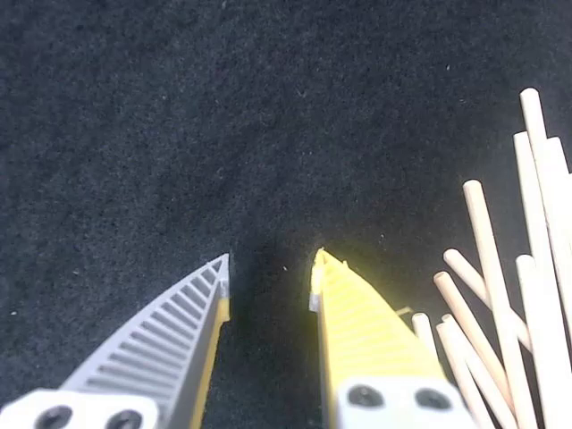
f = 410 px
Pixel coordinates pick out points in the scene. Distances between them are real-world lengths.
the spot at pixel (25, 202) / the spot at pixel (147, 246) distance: 4.2 centimeters.
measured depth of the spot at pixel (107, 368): 8.3 centimeters.
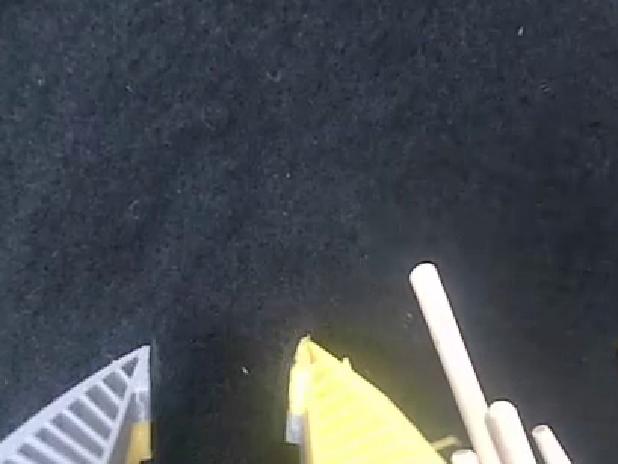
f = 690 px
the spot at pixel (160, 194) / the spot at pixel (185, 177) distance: 0.6 centimeters.
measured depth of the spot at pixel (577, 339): 15.3 centimeters.
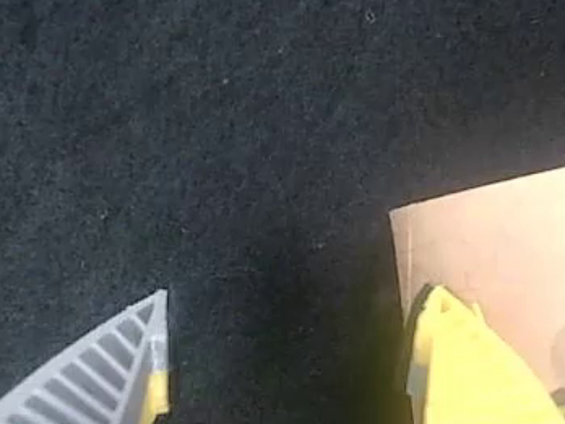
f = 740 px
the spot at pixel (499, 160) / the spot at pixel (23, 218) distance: 10.1 centimeters.
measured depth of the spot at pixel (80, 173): 14.8 centimeters.
